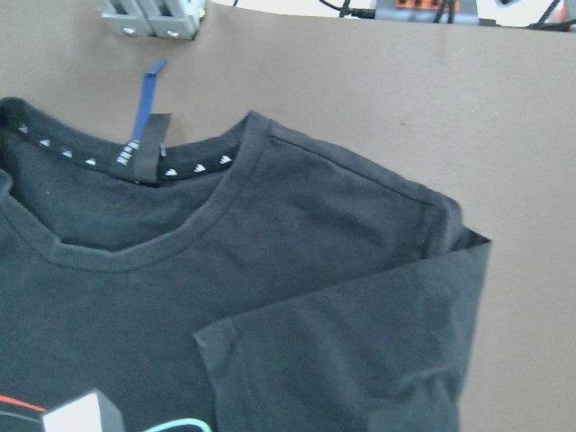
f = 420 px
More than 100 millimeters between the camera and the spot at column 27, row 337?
yes
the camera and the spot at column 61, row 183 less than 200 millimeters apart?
no
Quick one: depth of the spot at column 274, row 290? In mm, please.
270
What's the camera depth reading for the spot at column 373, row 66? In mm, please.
299
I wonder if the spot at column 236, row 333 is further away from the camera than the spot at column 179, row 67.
no
